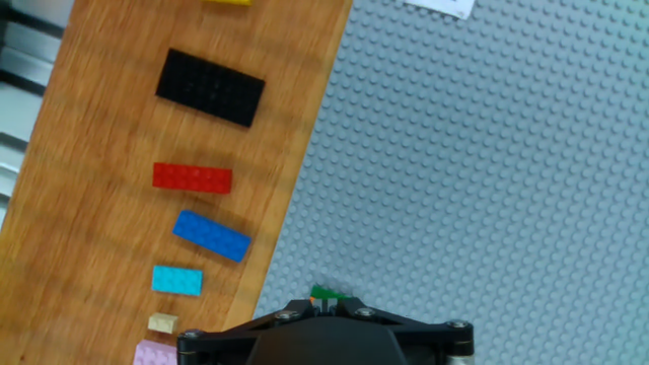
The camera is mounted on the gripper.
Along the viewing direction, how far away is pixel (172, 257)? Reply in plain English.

Measured from the camera, pixel (172, 257) is 30.8 cm away.

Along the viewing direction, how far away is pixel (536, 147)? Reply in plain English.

Measured from the camera, pixel (536, 147) is 29.0 cm away.

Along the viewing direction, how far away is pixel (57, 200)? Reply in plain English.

Measured from the camera, pixel (57, 200) is 30.9 cm away.

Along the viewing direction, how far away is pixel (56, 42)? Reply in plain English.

Measured from the camera, pixel (56, 42) is 30.1 cm away.

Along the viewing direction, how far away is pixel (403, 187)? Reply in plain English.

Measured from the camera, pixel (403, 187) is 29.6 cm away.

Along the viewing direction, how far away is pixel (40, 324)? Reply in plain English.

Measured from the camera, pixel (40, 324) is 31.7 cm away.

